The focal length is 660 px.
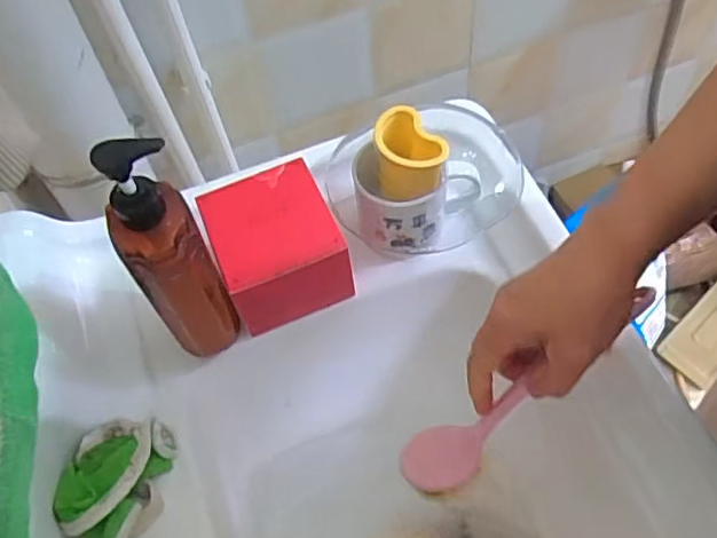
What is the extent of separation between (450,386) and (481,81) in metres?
0.561

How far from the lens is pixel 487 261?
0.576 metres

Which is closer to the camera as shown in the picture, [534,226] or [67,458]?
[67,458]

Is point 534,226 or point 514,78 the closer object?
point 534,226

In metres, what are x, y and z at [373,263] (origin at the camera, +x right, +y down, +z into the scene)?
(0.014, -0.005, 0.590)

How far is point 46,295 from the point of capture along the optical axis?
1.788 feet

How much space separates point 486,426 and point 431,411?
0.147m

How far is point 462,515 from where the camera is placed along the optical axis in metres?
0.556

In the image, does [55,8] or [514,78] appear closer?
[55,8]

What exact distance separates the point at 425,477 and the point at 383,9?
588 millimetres

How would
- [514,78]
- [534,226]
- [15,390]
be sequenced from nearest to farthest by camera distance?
[15,390]
[534,226]
[514,78]

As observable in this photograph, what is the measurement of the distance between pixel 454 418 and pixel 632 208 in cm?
30.1

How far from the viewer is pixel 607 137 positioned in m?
1.227

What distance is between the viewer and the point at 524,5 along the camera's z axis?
0.916 metres

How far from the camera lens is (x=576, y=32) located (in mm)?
999

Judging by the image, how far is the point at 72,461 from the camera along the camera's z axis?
48.5cm

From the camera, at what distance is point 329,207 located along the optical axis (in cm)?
55.7

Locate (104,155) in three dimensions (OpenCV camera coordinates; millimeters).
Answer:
(-146, -66, 383)

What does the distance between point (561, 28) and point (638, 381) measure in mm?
645

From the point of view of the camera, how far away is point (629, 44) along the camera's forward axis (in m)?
1.059

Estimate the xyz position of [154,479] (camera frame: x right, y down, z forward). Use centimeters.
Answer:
(-15.4, 15.8, 50.0)

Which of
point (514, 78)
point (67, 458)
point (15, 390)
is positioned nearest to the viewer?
point (15, 390)

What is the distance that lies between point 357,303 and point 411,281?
5.2 centimetres
